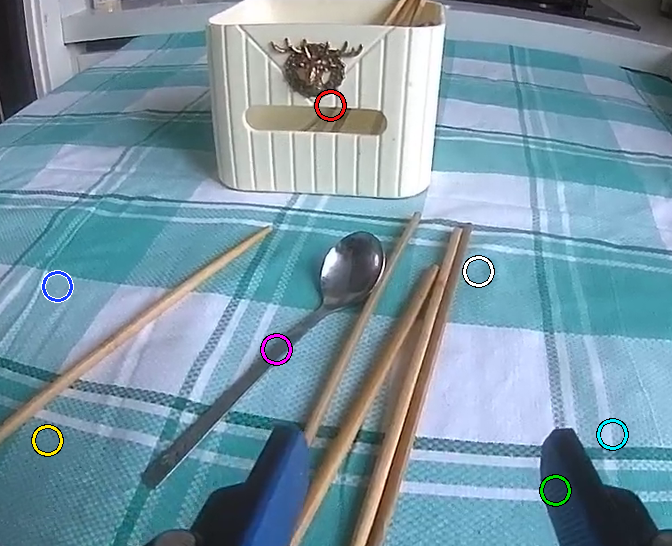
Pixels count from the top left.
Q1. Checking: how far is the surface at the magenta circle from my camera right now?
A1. Seen from the camera, the surface at the magenta circle lies at a depth of 270 mm.

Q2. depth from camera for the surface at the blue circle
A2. From the viewpoint of this photo, the surface at the blue circle is 315 mm away.

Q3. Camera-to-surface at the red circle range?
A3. Along the camera's viewing axis, the surface at the red circle is 349 mm out.

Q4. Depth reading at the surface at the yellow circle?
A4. The depth at the surface at the yellow circle is 225 mm.

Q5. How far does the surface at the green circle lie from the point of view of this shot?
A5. The photo places the surface at the green circle at a depth of 98 mm.

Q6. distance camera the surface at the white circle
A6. Measured from the camera, the surface at the white circle is 317 mm away.

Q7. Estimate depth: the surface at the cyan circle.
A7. Judging by eye, the surface at the cyan circle is 218 mm from the camera.

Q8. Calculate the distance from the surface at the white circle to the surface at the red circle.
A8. A straight line from the surface at the white circle to the surface at the red circle would be 145 mm long.

